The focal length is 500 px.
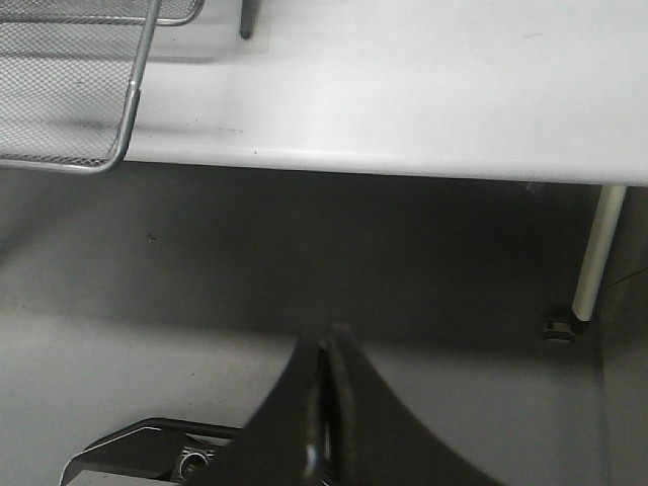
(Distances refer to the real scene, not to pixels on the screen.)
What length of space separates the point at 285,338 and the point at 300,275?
146mm

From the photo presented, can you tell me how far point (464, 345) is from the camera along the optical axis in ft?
3.473

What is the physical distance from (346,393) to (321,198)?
112.5 cm

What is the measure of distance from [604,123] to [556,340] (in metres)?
0.768

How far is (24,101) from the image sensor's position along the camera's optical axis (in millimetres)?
437

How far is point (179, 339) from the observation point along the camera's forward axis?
3.740ft

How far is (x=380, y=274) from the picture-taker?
1.129 metres

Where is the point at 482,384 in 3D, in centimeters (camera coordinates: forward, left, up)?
(103.2, -33.2, -31.4)

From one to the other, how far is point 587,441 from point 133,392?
3.090 ft

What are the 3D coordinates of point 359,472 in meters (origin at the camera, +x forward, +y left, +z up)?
(0.061, -0.005, -0.030)

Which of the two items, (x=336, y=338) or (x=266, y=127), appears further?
(x=266, y=127)

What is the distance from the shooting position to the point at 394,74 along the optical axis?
16.56 inches

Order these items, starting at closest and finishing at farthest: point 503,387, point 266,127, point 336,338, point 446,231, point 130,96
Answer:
point 336,338
point 130,96
point 266,127
point 503,387
point 446,231

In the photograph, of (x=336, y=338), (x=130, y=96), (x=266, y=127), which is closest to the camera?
(x=336, y=338)

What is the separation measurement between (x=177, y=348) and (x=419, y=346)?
1.770ft

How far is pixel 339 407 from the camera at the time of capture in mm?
82

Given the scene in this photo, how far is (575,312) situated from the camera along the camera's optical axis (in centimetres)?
100.3

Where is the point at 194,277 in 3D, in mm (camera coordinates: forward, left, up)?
(1182, 298, -110)

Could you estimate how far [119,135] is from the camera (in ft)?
0.962

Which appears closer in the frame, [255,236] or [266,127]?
[266,127]

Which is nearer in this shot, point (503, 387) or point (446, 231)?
point (503, 387)

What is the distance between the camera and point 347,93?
41.8 centimetres

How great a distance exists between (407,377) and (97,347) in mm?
701
